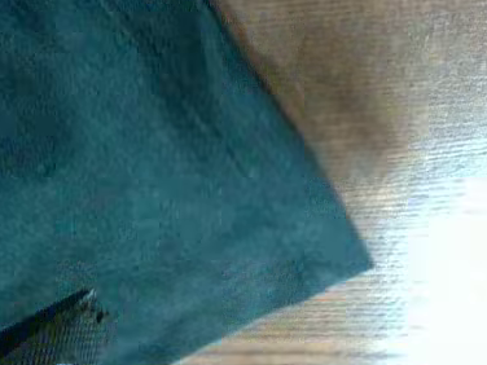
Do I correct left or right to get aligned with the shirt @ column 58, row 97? left
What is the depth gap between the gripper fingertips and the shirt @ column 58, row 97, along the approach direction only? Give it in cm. 5.3
